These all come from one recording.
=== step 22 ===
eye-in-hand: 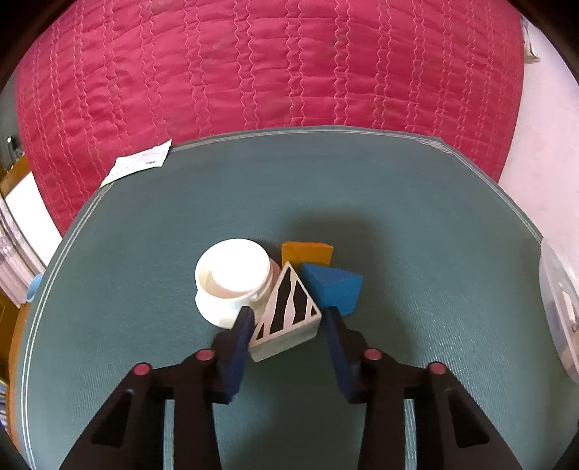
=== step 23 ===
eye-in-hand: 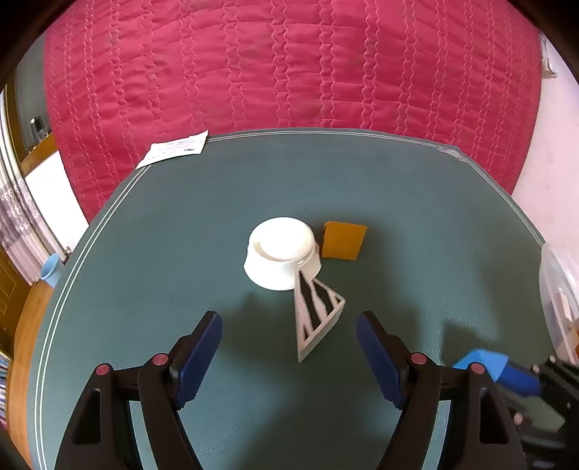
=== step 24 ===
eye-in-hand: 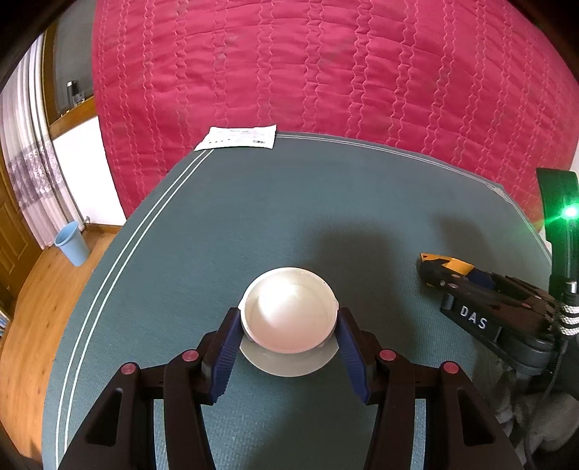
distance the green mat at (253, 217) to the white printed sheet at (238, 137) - 24.1cm
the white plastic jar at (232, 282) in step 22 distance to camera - 13.2cm
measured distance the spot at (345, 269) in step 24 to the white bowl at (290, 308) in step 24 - 9.2cm
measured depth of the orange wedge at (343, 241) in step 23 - 17.0cm
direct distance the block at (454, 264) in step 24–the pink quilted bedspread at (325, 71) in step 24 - 43.6cm
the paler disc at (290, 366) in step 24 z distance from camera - 10.6cm
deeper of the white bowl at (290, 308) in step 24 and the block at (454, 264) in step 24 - the block
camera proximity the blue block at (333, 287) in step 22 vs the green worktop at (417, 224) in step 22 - the blue block
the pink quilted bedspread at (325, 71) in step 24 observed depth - 34.3cm
